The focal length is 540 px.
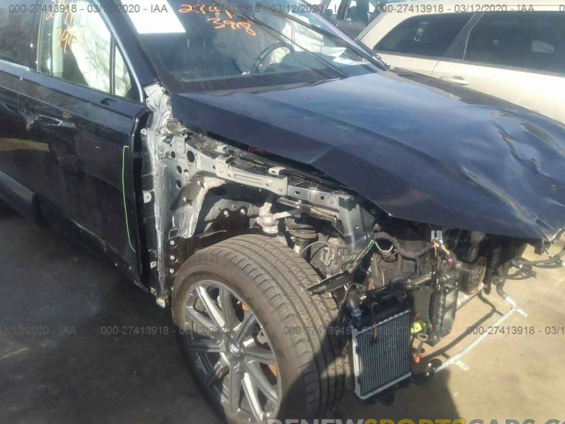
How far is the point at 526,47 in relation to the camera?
15.3 feet

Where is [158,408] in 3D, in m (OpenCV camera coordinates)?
(-0.60, 0.94, 2.60)

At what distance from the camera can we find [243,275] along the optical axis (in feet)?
7.01

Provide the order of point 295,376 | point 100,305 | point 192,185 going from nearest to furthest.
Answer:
1. point 295,376
2. point 192,185
3. point 100,305

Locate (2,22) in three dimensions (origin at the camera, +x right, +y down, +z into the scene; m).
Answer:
(-1.91, -1.29, 3.63)

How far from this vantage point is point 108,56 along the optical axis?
263 centimetres

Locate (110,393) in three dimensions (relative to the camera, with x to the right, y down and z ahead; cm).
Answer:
(-85, 89, 268)

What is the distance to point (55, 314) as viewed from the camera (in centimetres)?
329

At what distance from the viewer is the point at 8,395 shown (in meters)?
2.64

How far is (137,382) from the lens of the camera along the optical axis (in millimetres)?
2757

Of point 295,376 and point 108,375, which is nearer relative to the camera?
point 295,376

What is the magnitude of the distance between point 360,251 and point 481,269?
67 centimetres

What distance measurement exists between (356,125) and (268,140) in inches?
14.0

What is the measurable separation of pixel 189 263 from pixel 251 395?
627 millimetres

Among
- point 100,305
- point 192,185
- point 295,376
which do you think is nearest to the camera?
point 295,376

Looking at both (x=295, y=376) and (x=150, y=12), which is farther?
(x=150, y=12)

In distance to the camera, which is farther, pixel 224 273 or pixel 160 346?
pixel 160 346

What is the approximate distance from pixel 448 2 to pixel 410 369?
4.26 metres

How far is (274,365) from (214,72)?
1.43 metres

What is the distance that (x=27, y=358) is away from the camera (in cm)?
289

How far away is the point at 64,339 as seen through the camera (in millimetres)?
3057

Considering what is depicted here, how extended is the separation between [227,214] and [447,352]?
128cm

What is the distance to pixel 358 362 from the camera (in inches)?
76.2
